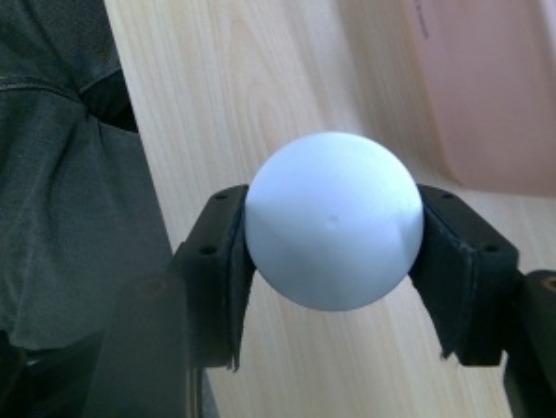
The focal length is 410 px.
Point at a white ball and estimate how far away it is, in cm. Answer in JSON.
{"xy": [334, 207], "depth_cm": 8.6}
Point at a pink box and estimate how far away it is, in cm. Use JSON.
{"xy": [555, 47], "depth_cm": 9.1}
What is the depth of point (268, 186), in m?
0.090
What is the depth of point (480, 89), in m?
0.142
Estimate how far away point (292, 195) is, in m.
0.088
